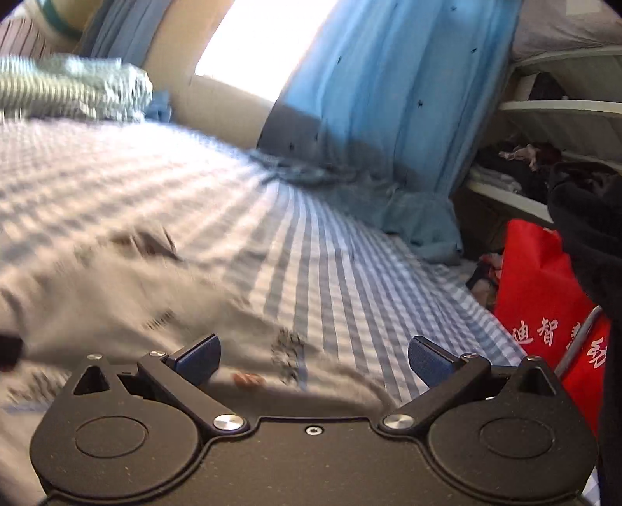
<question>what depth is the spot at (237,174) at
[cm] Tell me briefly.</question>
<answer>Roughly 73.2 cm.</answer>
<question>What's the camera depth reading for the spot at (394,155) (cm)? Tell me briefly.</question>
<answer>Roughly 127.6 cm.</answer>
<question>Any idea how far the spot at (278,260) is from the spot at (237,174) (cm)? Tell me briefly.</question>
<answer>Best guess: 46.3 cm.</answer>
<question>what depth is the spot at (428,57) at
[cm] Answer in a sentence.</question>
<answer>It's 106.6 cm away.</answer>
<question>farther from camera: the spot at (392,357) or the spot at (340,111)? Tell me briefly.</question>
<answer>Looks like the spot at (340,111).</answer>
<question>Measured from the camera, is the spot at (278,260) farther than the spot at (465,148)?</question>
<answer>nope</answer>
